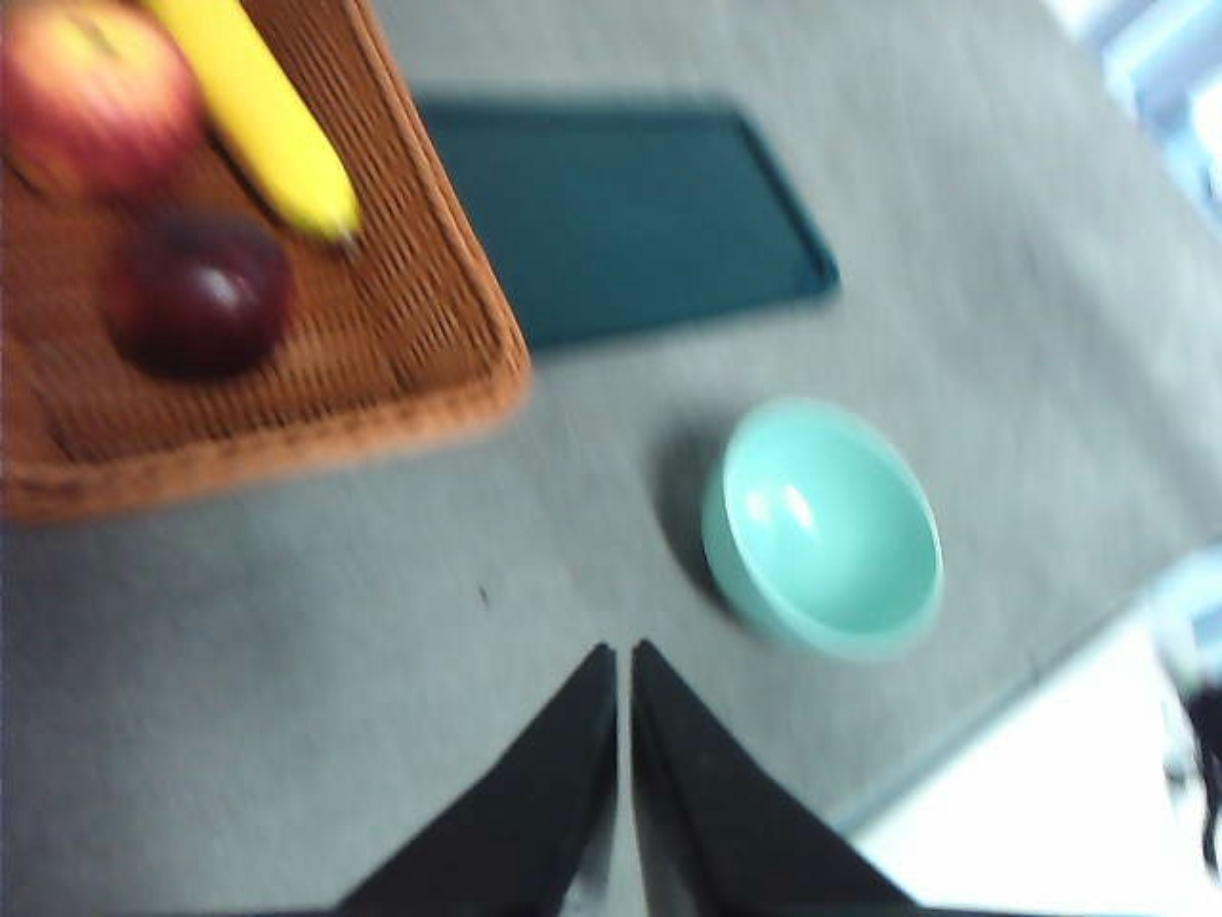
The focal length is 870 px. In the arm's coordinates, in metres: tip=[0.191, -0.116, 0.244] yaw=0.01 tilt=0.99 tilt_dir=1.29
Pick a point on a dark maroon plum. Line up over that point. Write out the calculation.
Dark maroon plum: pixel (195, 297)
Going straight down, the gripper lands at: (366, 879)
Gap right in the picture ≈ -0.094 m
Gap up in the picture ≈ 0.162 m
Picture right, in the arm's axes = (cos(yaw), sin(yaw)) = (cos(0.01), sin(0.01)) = (1.000, 0.010)
Picture up, in the arm's axes = (-sin(yaw), cos(yaw)) = (-0.010, 1.000)
Move = gap right * picture right + gap up * picture up = -0.094 * (1.000, 0.010) + 0.162 * (-0.010, 1.000) = (-0.096, 0.161) m
New position = tip + move = (0.191, -0.116) + (-0.096, 0.161) = (0.095, 0.045) m
Distance to move = sqrt((-0.096)^2 + 0.161^2) = 0.187 m
Lined up already (within 0.02 m)? 0.187 >= 0.02, so no
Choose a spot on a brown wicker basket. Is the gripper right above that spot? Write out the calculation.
Brown wicker basket: pixel (400, 362)
Going straight down, the gripper lands at: (366, 879)
Gap right in the picture ≈ -0.021 m (as if seen from straight overhead; perspective puts the point's pixel right of the landing spot)
Gap up in the picture ≈ 0.199 m
Picture right, in the arm's axes = (cos(yaw), sin(yaw)) = (cos(0.01), sin(0.01)) = (1.000, 0.010)
Picture up, in the arm's axes = (-sin(yaw), cos(yaw)) = (-0.010, 1.000)
Move = gap right * picture right + gap up * picture up = -0.021 * (1.000, 0.010) + 0.199 * (-0.010, 1.000) = (-0.023, 0.199) m
New position = tip + move = (0.191, -0.116) + (-0.023, 0.199) = (0.168, 0.083) m
Distance to move = sqrt((-0.023)^2 + 0.199^2) = 0.200 m
Lined up (within 0.02 m)? 0.200 >= 0.02, so no
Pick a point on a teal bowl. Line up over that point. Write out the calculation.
Teal bowl: pixel (829, 526)
Going straight down, the gripper lands at: (366, 879)
Gap right in the picture ≈ 0.209 m
Gap up in the picture ≈ 0.175 m
Picture right, in the arm's axes = (cos(yaw), sin(yaw)) = (cos(0.01), sin(0.01)) = (1.000, 0.010)
Picture up, in the arm's axes = (-sin(yaw), cos(yaw)) = (-0.010, 1.000)
Move = gap right * picture right + gap up * picture up = 0.209 * (1.000, 0.010) + 0.175 * (-0.010, 1.000) = (0.207, 0.177) m
New position = tip + move = (0.191, -0.116) + (0.207, 0.177) = (0.398, 0.061) m
Distance to move = sqrt(0.207^2 + 0.177^2) = 0.272 m
Lined up already (within 0.02 m)? 0.272 >= 0.02, so no
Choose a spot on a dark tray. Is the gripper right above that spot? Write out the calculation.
Dark tray: pixel (613, 211)
Going straight down, the gripper lands at: (366, 879)
Gap right in the picture ≈ 0.081 m
Gap up in the picture ≈ 0.347 m
Picture right, in the arm's axes = (cos(yaw), sin(yaw)) = (cos(0.01), sin(0.01)) = (1.000, 0.010)
Picture up, in the arm's axes = (-sin(yaw), cos(yaw)) = (-0.010, 1.000)
Move = gap right * picture right + gap up * picture up = 0.081 * (1.000, 0.010) + 0.347 * (-0.010, 1.000) = (0.078, 0.348) m
New position = tip + move = (0.191, -0.116) + (0.078, 0.348) = (0.269, 0.232) m
Distance to move = sqrt(0.078^2 + 0.348^2) = 0.357 m
Lined up (within 0.02 m)? 0.357 >= 0.02, so no
